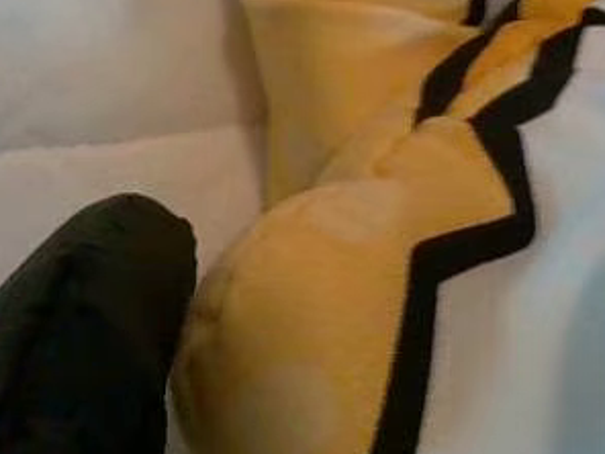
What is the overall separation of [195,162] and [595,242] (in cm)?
6.9

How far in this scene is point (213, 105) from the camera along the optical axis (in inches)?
5.83

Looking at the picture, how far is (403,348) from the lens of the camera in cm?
10.1

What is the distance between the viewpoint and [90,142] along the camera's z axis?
139mm

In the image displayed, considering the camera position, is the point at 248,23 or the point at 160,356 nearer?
the point at 160,356

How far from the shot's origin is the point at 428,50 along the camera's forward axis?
0.430 feet

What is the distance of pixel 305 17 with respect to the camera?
13.5 centimetres

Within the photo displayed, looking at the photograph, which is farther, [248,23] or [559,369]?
[248,23]

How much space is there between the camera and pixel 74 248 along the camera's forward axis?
0.085 metres

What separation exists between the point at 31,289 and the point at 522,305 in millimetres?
64

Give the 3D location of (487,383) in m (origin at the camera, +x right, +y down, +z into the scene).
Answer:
(0.024, 0.020, 0.107)

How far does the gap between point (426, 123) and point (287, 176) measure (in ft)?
0.109

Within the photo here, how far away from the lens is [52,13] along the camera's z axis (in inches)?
5.30

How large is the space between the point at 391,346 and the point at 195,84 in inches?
2.67

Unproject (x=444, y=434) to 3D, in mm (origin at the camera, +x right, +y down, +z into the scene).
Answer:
(18, 26, 103)

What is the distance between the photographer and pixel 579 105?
0.126 m

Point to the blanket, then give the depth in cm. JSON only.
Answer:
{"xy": [550, 289], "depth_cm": 11.6}
